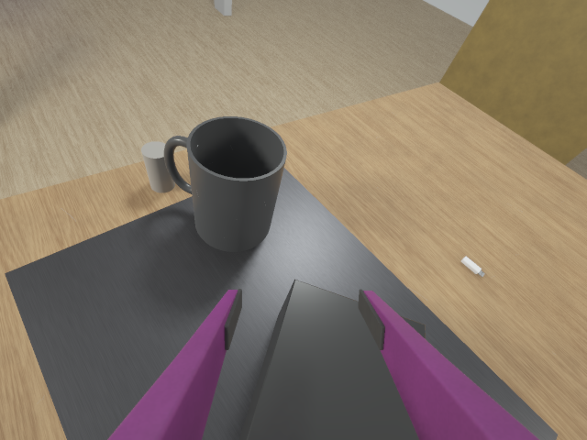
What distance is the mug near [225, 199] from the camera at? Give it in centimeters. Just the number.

25.8

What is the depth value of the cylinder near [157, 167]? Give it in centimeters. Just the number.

32.6

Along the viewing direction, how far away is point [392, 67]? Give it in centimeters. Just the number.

238.9

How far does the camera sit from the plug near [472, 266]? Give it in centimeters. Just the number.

38.0

